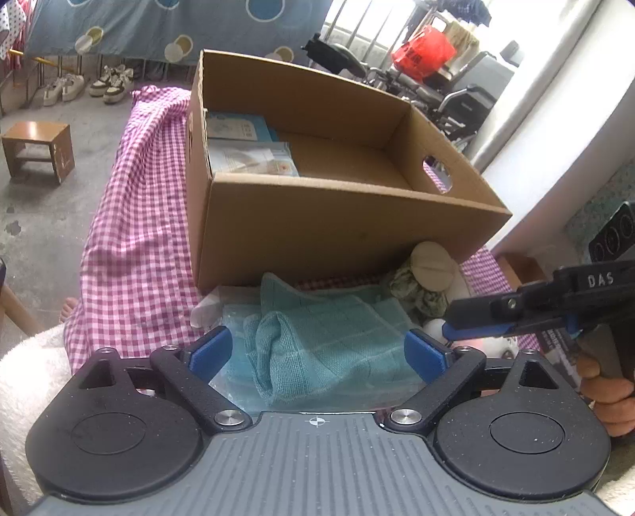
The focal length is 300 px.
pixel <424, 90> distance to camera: 112 centimetres
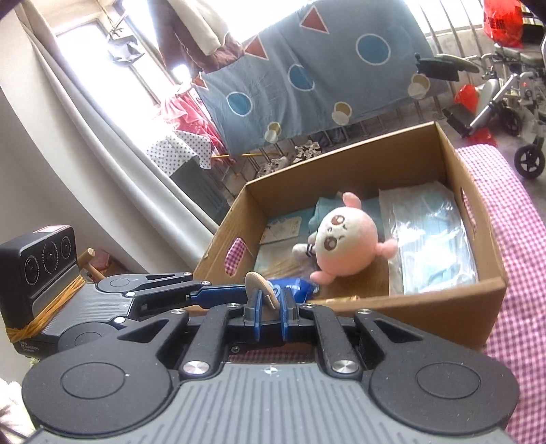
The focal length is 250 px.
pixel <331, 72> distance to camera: 137 centimetres
